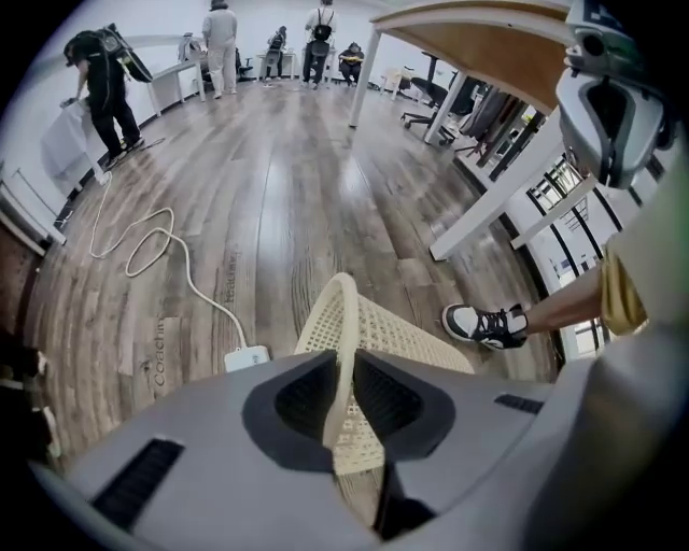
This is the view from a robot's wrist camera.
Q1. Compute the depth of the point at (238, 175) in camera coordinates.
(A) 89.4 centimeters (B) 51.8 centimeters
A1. B

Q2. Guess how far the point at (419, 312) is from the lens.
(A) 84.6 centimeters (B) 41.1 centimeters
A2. B

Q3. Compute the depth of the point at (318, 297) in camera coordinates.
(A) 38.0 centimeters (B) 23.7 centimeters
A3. A

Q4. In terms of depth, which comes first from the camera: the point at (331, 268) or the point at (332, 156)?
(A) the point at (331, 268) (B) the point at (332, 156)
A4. A

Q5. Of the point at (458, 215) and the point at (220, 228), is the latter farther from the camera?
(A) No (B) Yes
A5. A

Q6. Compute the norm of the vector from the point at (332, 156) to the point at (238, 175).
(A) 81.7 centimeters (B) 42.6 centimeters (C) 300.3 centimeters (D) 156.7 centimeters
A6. B

